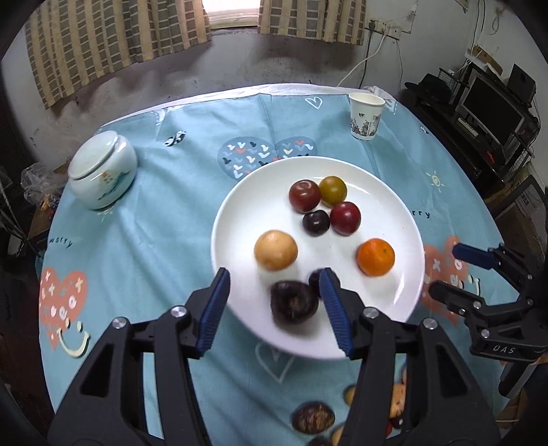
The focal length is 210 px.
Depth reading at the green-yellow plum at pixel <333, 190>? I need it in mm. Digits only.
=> 257
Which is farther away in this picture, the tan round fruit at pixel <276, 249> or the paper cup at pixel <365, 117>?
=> paper cup
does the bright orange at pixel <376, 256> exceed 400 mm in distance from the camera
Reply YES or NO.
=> NO
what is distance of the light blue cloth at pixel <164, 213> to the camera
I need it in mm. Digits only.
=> 266
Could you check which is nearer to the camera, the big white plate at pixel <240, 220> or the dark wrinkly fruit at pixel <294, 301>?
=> dark wrinkly fruit
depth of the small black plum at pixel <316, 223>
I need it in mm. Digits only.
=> 238
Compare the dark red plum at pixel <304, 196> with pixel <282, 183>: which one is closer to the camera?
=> dark red plum at pixel <304, 196>
